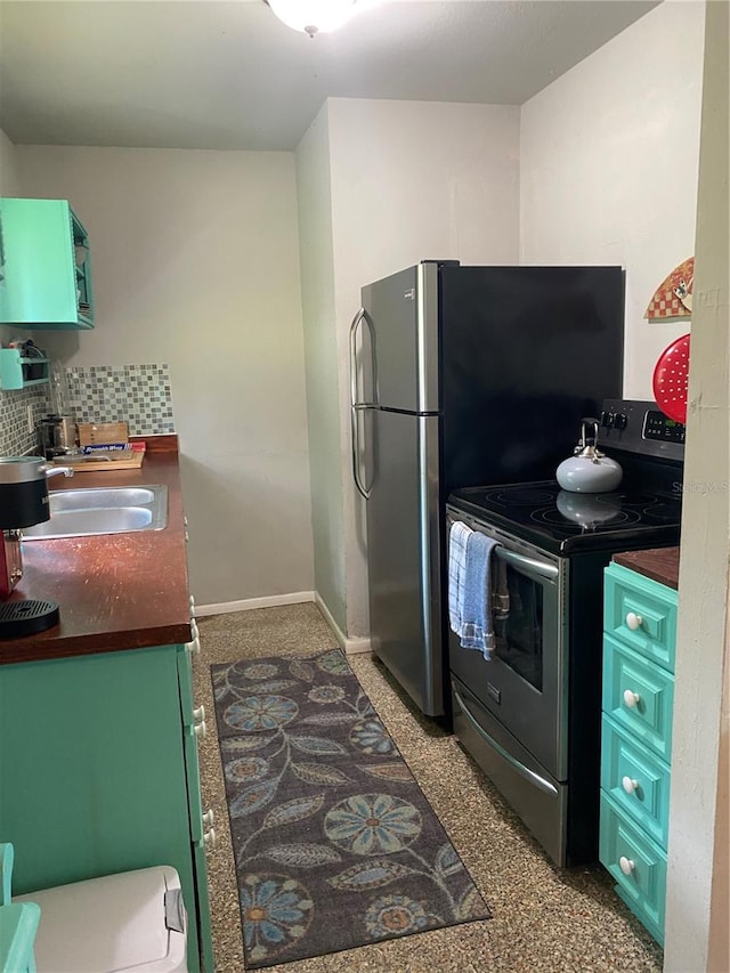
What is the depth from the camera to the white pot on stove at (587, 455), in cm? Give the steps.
Edge pixels: (589, 418), (589, 494)
Actual span across the line of sight ≈ 24.1 cm
Span in the image = 494 - 418 = 76 px
Focal length ≈ 740 px
Distance from the camera = focal length × actual span / span in the image = 740 × 24.1 / 76 = 234.7 cm
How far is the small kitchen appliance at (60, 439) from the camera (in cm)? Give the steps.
Edge pixels: (49, 414), (49, 460)
Actual span across the line of sight ≈ 21.9 cm
Span in the image = 460 - 414 = 46 px
Distance from the camera = focal length × actual span / span in the image = 740 × 21.9 / 46 = 352.3 cm
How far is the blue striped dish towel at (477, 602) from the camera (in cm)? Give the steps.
Edge pixels: (479, 531), (478, 651)
Actual span across the line of sight ≈ 34.9 cm
Span in the image = √((479 - 478)² + (651 - 531)²) = 120 px
Distance from the camera = focal length × actual span / span in the image = 740 × 34.9 / 120 = 215.2 cm
